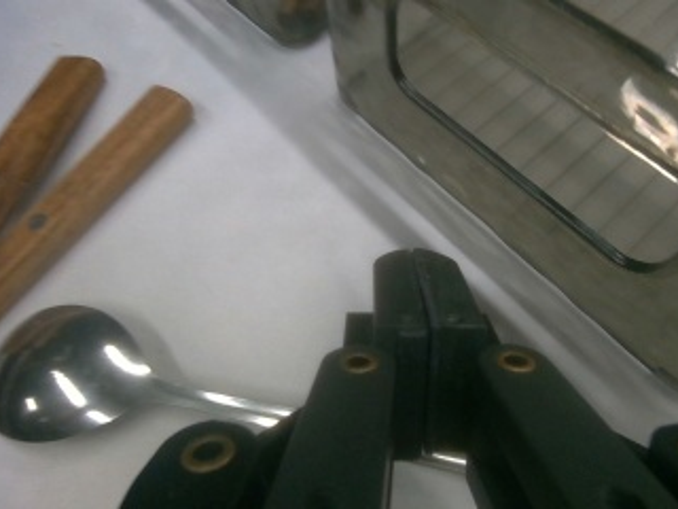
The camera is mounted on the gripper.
<question>Is the gap between the camera and the spoon @ <60, 372> smaller than 6.6 cm?</question>
<answer>no</answer>
<question>Is the gap between the camera and the point at <403, 384> smaller than 20 cm?</question>
<answer>yes</answer>
<question>Is the gap between the camera and the point at <185, 96> smaller than 10 cm?</question>
<answer>no</answer>
<question>Is the gap between the camera and the point at <443, 242> smaller than 20 cm?</question>
<answer>yes</answer>
<question>Is the gap between the camera and the point at <518, 285> smaller than 20 cm?</question>
<answer>yes</answer>
<question>Is the gap between the camera and the point at <297, 187> smaller than 40 cm?</question>
<answer>yes</answer>
